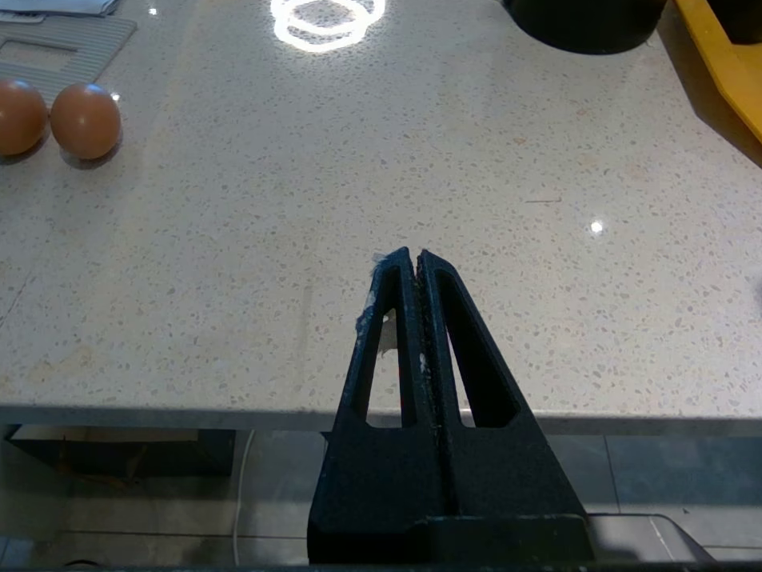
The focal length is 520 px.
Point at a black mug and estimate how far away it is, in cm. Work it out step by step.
Position in the image: (591, 25)
Endpoints: (518, 25), (656, 25)
Size in pixels = 656 − 518 = 138 px
True size ≈ 11.5 cm
Distance from the camera = focal length × true size / size in pixels = 520 × 11.5 / 138 = 43.3 cm
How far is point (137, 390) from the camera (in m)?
0.289
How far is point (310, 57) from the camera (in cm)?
44.5
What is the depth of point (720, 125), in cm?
40.3
